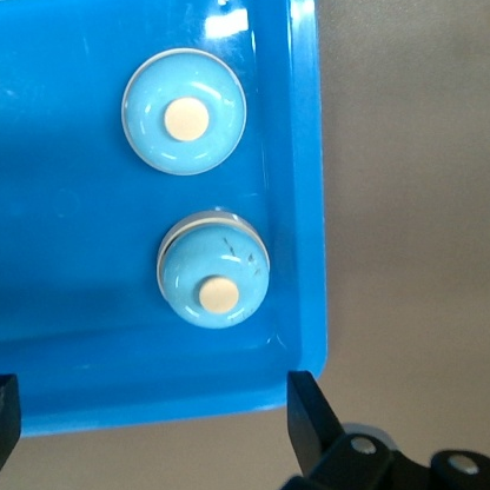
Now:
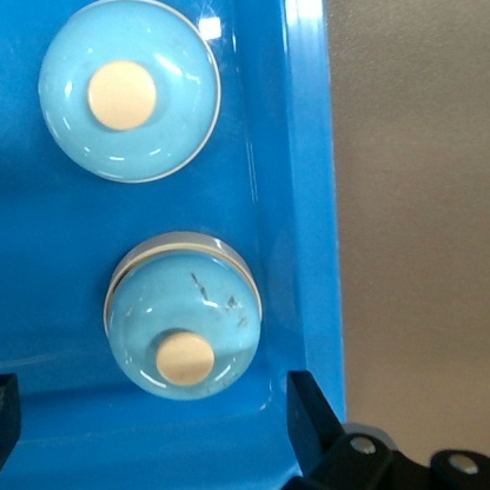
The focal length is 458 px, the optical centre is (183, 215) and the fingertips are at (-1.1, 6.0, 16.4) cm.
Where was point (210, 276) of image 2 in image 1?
[236, 240]
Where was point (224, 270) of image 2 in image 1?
[245, 236]
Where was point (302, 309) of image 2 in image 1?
[298, 263]
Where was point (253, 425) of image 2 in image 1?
[262, 353]
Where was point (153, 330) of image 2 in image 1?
[197, 276]
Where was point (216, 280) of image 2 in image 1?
[240, 243]
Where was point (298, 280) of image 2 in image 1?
[295, 246]
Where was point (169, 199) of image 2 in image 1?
[204, 186]
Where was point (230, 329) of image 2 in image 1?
[249, 276]
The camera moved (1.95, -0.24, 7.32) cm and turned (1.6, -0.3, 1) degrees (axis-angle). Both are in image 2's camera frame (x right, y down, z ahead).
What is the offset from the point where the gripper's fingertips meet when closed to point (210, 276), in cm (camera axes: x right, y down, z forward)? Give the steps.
Match in image 1: (236, 240)
Lens distortion: small
Corrected for the turn = (236, 240) rotated by (-1.6, 0.3, -1) degrees = (239, 252)
Shift in x = 239 - 210 = 29 px
Pixels from centre = 239 - 183 = 56 px
Depth = (focal length · move right - pixels from centre · move ahead) / shift = (458 · 1.95 - 56 · 7.32) / 29 = (893.1 - 409.92) / 29 = 483.18 / 29 = 16.7 cm
Right of the camera = (x - centre x) · depth / focal length = (210 - 183) · 16.7 / 458 = 1.0 cm
Down from the camera = (y - centre y) · depth / focal length = (276 - 215) · 16.7 / 458 = 2.2 cm
Offset = (right, down, depth) - fingertips = (1.0, 2.2, 16.7) - (-1.1, 6.0, 16.4) = (2.1, -3.8, 0.3) cm
If I closed now, would that point be between the fingertips? no
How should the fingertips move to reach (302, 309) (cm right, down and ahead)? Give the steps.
Match in image 1: (298, 263)
Lens distortion: small
Corrected for the turn = (298, 263) rotated by (-1.6, 0.3, -1) degrees = (302, 274)
Shift in y = 274 - 309 = -35 px
Pixels from centre = 274 - 215 = 59 px
Depth = (focal length · move down - pixels from centre · move ahead) / shift = (458 · (-0.24) - 59 · 7.32) / (-35) = (-109.92 - 431.88) / (-35) = -541.8 / (-35) = 15.5 cm
Right of the camera = (x - centre x) · depth / focal length = (302 - 183) · 15.5 / 458 = 4.0 cm
Down from the camera = (y - centre y) · depth / focal length = (309 - 215) · 15.5 / 458 = 3.2 cm
Offset = (right, down, depth) - fingertips = (4.0, 3.2, 15.5) - (-1.1, 6.0, 16.4) = (5.1, -2.8, -0.9) cm
If I closed now, would that point be between the fingertips? no
